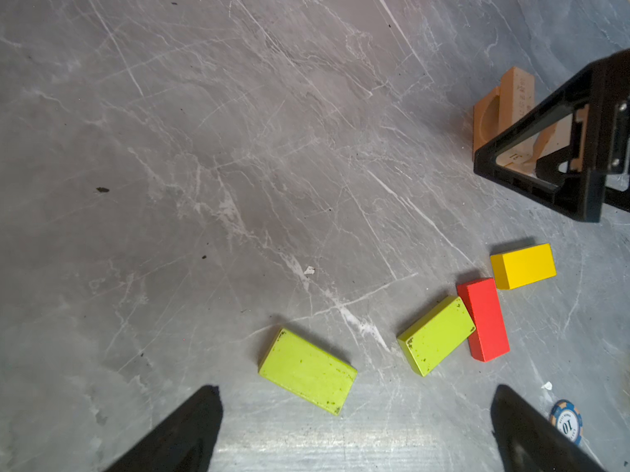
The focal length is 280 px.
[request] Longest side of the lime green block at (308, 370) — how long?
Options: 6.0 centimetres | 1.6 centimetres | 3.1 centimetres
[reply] 6.0 centimetres
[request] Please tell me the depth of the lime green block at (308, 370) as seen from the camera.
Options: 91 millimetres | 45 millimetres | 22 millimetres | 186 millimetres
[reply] 186 millimetres
